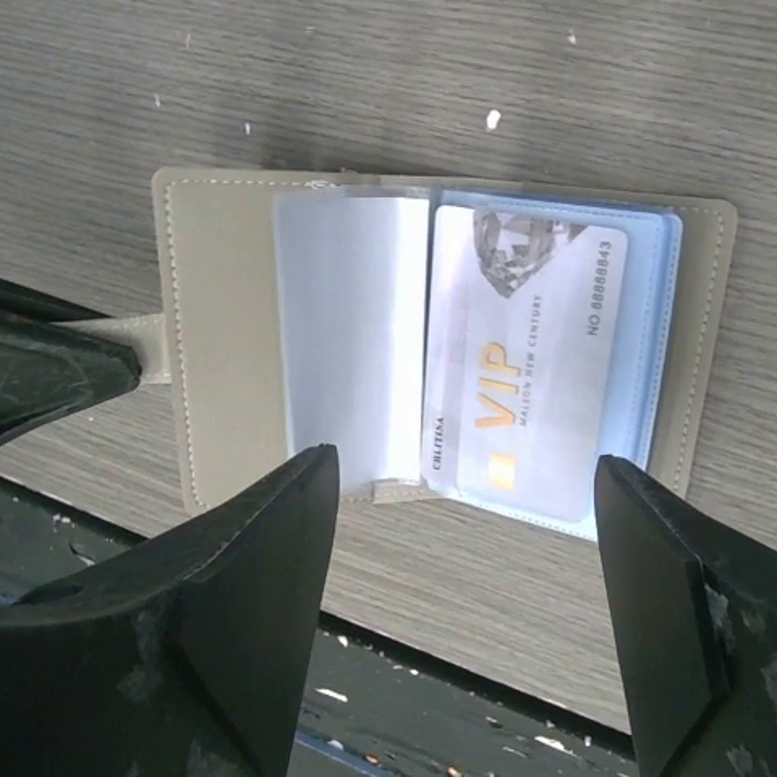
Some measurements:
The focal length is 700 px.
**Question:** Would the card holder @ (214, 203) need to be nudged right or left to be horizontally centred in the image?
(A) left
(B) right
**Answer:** (B) right

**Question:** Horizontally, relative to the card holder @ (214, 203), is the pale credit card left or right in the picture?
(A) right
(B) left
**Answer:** (A) right

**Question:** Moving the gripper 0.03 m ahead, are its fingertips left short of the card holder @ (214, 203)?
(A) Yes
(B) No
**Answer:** (A) Yes

